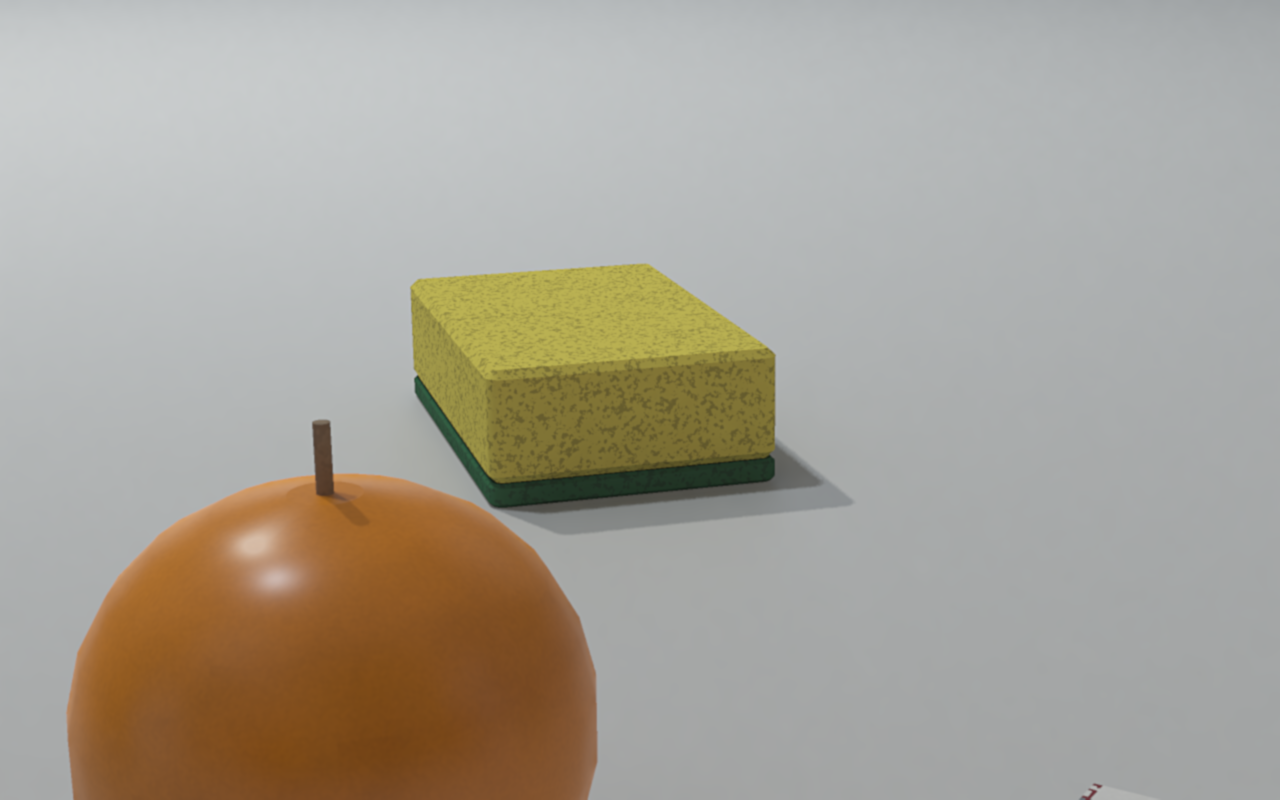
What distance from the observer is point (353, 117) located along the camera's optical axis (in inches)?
46.03

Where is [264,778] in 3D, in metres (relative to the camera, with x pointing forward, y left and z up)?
(0.248, 0.046, -0.047)

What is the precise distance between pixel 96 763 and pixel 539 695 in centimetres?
5.8

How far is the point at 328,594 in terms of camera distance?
0.839 ft

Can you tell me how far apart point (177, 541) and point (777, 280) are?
0.473m

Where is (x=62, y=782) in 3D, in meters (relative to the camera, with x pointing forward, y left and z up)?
(0.344, 0.099, -0.065)

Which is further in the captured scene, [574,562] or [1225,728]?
[574,562]

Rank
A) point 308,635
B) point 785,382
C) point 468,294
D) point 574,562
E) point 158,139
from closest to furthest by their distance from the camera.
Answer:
point 308,635, point 574,562, point 468,294, point 785,382, point 158,139

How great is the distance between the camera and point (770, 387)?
1.616 feet

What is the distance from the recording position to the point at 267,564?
0.852 ft

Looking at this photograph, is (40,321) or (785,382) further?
(40,321)

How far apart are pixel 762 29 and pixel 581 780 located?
145.0 centimetres

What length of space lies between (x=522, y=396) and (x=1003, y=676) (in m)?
0.144

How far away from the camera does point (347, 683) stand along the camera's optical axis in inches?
9.86

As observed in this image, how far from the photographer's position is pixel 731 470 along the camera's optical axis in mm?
495

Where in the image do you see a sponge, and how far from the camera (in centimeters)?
(591,384), 47.9 centimeters

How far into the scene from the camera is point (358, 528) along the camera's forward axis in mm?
266

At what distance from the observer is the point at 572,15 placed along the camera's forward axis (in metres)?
1.829
